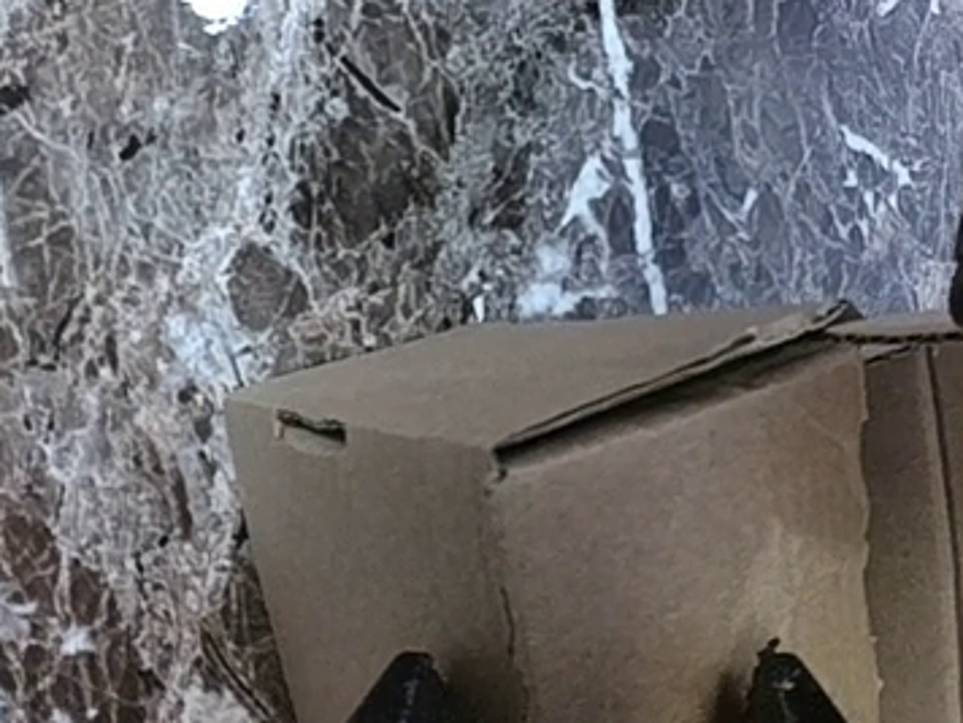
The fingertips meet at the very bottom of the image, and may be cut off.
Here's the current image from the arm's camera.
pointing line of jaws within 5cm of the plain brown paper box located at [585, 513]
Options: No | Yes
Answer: Yes
